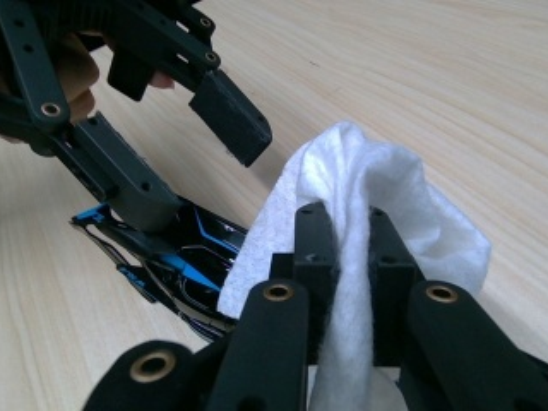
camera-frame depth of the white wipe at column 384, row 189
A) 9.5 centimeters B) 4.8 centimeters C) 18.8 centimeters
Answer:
A
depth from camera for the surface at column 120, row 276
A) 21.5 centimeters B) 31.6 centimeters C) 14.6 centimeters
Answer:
A
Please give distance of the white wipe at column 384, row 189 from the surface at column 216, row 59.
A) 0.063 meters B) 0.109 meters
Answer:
B
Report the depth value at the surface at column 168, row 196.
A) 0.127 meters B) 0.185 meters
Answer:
A
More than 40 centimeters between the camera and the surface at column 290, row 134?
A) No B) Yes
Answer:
A
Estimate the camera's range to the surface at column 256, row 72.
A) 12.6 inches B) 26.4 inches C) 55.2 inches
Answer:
A
